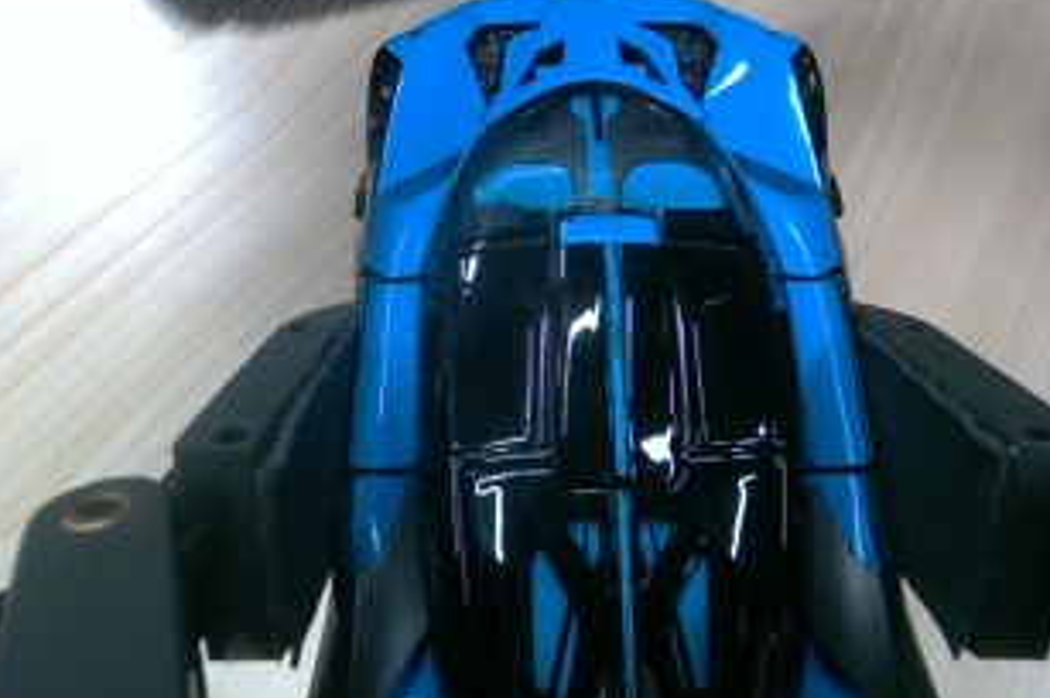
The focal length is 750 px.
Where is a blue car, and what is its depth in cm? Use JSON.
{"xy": [610, 552], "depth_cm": 7.3}
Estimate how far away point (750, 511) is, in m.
0.075
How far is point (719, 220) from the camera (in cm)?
8.5
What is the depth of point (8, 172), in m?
0.211
